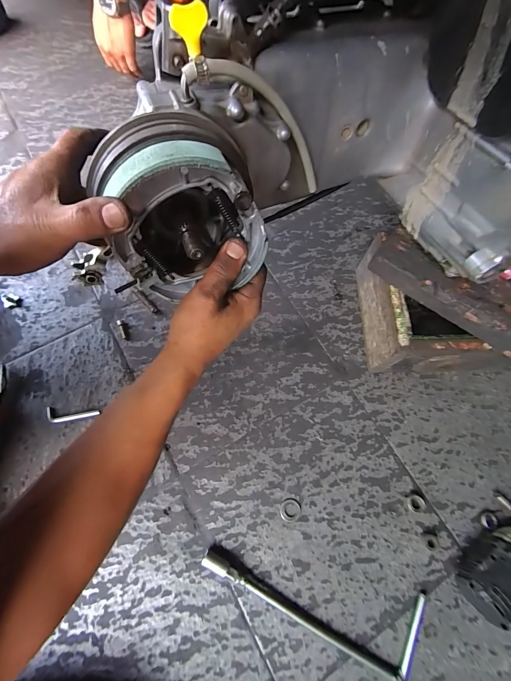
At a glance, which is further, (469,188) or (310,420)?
(310,420)

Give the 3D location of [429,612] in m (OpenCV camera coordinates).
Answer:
(0.230, 0.360, 0.405)

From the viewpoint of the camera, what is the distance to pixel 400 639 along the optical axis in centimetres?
39.5

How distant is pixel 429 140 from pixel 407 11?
11.1cm

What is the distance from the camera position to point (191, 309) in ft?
0.867

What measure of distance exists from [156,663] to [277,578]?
0.572 ft

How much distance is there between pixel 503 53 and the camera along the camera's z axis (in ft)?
0.755

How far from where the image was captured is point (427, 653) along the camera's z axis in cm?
39.2

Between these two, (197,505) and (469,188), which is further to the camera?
(197,505)

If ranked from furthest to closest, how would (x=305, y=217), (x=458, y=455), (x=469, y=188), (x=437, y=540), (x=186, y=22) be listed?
(x=305, y=217)
(x=458, y=455)
(x=437, y=540)
(x=469, y=188)
(x=186, y=22)

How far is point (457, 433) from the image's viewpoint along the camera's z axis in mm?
483

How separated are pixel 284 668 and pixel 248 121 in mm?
607

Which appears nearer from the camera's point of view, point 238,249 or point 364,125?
point 238,249

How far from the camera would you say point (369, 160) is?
0.368m

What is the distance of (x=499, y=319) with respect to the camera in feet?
1.267

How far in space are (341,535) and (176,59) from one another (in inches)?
22.03

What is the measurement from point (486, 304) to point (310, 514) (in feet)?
1.214

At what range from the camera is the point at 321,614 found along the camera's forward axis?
15.75 inches

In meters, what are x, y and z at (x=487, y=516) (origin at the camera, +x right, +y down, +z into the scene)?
(0.335, 0.255, 0.442)

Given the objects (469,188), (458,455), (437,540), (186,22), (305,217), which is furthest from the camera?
(305,217)

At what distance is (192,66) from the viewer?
8.39 inches

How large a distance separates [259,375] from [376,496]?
24.9cm

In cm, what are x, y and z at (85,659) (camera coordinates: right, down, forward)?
(-20.8, 39.1, 37.5)
